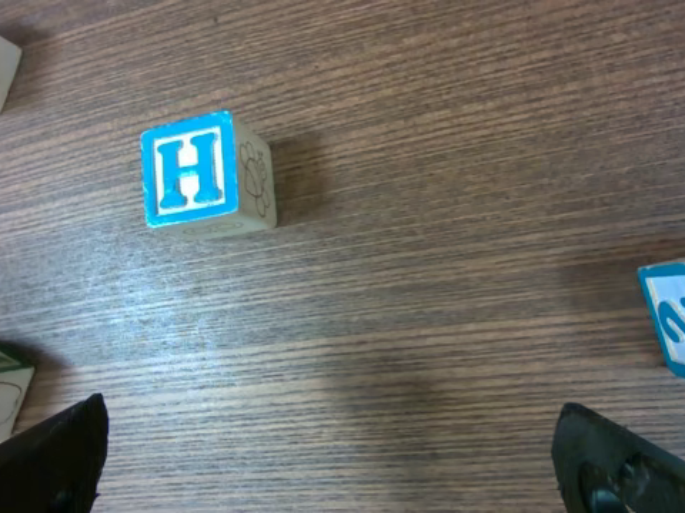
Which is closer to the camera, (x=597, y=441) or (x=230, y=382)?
(x=597, y=441)

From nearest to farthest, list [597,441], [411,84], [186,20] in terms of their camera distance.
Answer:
1. [597,441]
2. [411,84]
3. [186,20]

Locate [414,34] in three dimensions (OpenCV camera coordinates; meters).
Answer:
(0.024, -0.073, 0.152)

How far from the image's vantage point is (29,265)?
179 millimetres

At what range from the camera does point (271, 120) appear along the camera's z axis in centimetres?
16.1

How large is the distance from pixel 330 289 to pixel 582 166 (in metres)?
0.085

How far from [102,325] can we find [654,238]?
0.183m

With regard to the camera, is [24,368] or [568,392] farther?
[24,368]

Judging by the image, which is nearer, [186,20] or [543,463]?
[543,463]

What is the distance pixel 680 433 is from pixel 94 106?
0.731 feet

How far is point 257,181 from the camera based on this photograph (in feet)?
0.466

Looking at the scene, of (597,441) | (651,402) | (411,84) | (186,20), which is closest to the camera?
(597,441)

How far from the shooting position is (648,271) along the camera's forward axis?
123 mm

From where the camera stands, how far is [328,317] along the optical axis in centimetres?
15.0

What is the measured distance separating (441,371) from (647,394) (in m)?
0.055

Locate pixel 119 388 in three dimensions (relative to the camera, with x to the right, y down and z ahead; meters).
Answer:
(-0.081, 0.048, 0.165)

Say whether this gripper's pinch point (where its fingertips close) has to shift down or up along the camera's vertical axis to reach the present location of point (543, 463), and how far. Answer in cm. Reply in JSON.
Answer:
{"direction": "down", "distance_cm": 2.4}

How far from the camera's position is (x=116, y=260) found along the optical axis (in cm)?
17.0

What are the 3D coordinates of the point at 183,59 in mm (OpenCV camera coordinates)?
(-60, -74, 171)

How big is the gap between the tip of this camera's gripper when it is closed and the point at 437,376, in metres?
0.055

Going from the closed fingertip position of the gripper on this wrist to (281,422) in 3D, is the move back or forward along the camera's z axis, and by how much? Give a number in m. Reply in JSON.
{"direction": "forward", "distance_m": 0.055}

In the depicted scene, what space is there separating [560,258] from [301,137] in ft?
0.296

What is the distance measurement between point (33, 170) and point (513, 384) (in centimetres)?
19.5

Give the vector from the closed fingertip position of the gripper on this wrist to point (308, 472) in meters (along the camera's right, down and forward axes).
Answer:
(-0.008, 0.034, 0.052)

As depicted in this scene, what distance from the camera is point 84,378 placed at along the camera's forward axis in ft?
0.552

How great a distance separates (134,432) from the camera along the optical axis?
162mm

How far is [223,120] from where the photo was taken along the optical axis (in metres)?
0.131
